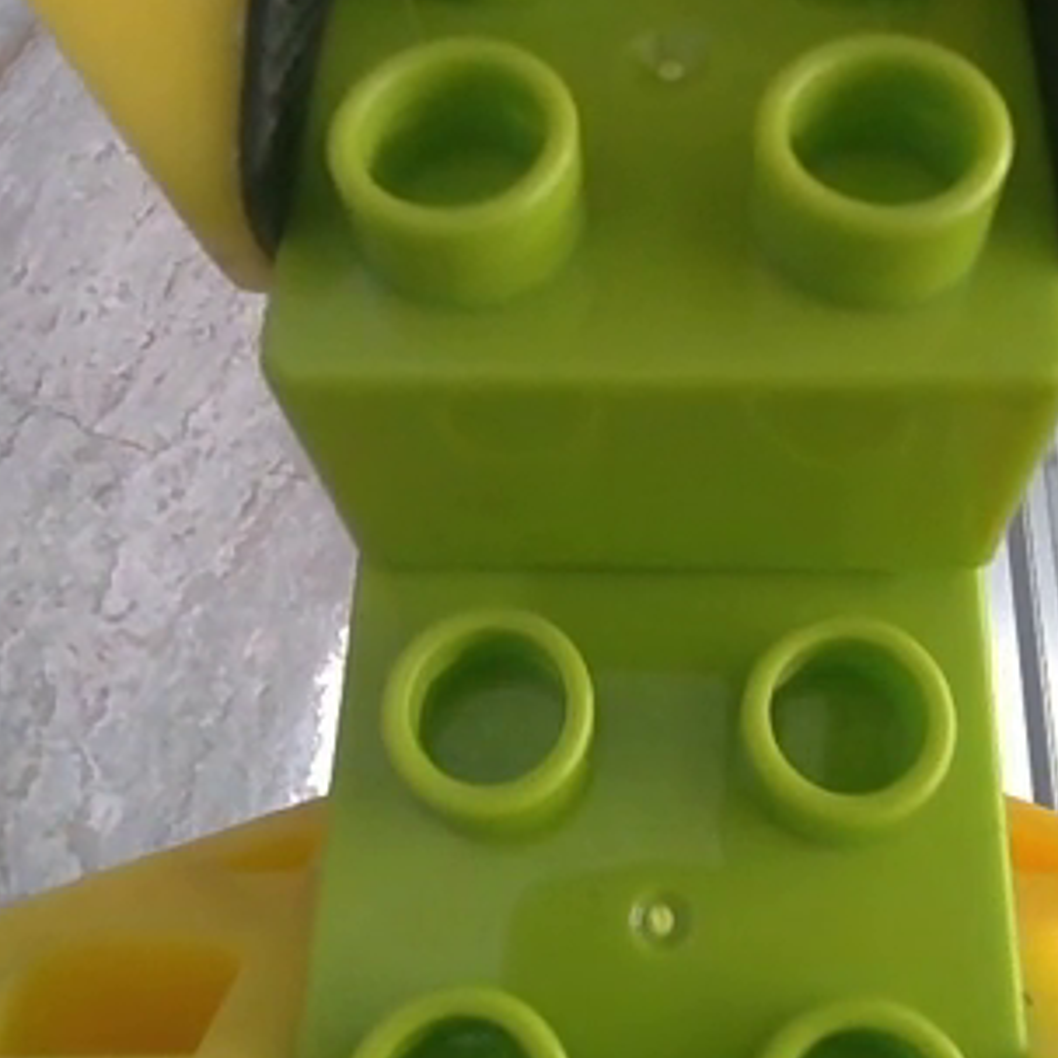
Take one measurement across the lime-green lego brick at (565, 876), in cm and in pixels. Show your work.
True size ≈ 3.0 cm
Edges: (322, 876), (1007, 876)
Size in the image = 1007 - 322 = 685 px
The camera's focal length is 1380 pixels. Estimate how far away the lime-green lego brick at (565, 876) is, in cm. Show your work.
Distance = focal length · true size / size in the image = 1380 · 3.0 / 685 = 6.0 cm
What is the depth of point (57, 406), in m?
0.201
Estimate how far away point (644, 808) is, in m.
0.061
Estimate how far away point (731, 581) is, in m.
0.067
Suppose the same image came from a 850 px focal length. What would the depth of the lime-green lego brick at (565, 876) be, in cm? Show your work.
Distance = focal length · true size / size in the image = 850 · 3.0 / 685 = 3.7 cm
